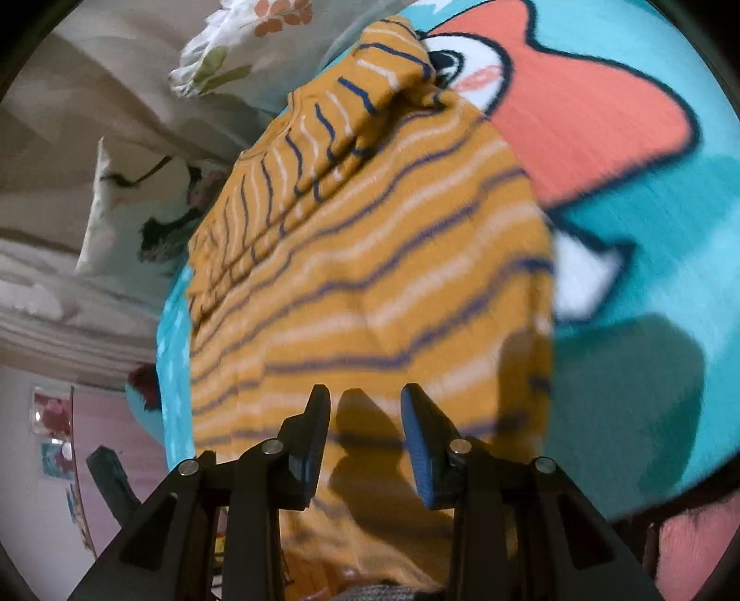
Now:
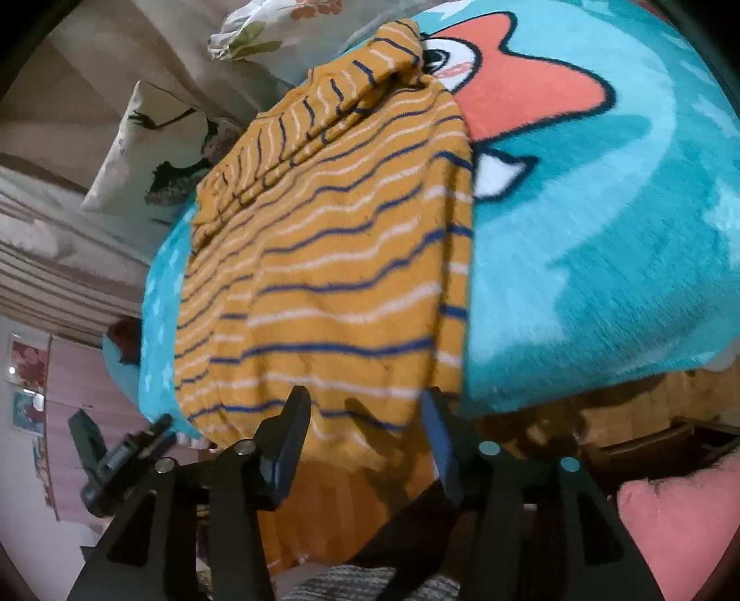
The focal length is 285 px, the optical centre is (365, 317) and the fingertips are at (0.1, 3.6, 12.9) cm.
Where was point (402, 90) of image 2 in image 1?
[413, 116]
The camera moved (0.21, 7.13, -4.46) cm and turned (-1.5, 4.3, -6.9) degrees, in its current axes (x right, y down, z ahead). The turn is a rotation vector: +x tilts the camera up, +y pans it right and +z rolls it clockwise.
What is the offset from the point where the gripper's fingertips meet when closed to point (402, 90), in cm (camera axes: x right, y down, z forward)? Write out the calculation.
Match in image 1: (413, 116)
Lens distortion: too large to triangulate
Depth ≈ 18.5 cm
Right of the camera ≈ 3.1 cm
Down from the camera ≈ -19.4 cm
Offset = (right, down, depth) − fingertips = (3.1, -19.4, 18.5) − (0.1, 3.6, 12.9) = (3.0, -23.0, 5.6) cm
Between the fingers? no
